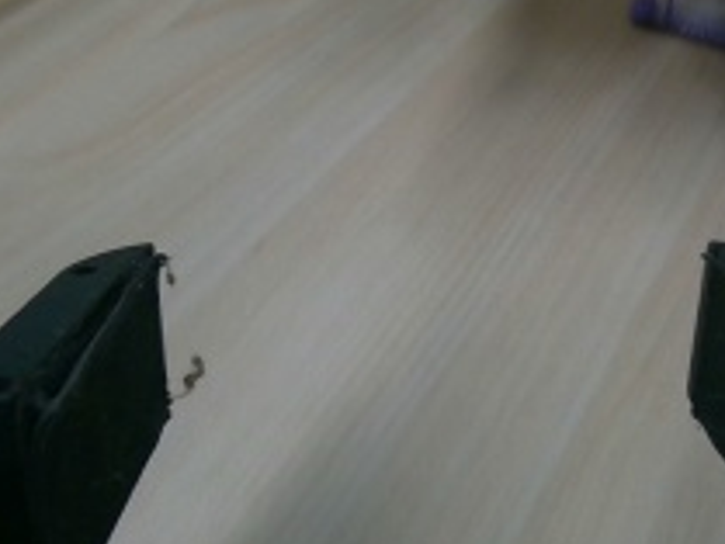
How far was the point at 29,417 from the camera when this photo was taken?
0.219ft

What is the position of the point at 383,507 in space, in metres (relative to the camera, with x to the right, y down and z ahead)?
(0.004, 0.044, 0.142)

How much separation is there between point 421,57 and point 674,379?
4.52 inches

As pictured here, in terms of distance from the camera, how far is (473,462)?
149 millimetres

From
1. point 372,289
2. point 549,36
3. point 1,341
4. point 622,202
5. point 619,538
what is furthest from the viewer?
point 549,36

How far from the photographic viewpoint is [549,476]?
149mm

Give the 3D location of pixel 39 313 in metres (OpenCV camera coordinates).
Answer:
(-0.033, 0.004, 0.079)

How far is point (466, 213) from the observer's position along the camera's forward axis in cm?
18.6

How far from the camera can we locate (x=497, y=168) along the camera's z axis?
0.20m

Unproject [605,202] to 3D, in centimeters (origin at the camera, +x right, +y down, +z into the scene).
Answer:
(6.3, -1.8, 19.3)

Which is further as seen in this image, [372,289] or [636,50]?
[636,50]

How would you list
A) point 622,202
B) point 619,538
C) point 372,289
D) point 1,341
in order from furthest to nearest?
point 622,202 > point 372,289 > point 619,538 > point 1,341

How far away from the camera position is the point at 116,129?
0.19 meters

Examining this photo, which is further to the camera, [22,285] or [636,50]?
[636,50]

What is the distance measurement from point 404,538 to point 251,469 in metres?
0.03

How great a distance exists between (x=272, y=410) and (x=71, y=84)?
0.11 m

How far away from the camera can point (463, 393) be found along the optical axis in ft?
0.52

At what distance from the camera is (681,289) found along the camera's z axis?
17.9 cm

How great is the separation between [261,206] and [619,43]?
130 mm

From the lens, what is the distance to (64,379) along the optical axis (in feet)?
0.24

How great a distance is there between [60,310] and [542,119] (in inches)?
6.30

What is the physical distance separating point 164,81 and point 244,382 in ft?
0.31

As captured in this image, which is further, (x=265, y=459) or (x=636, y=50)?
(x=636, y=50)
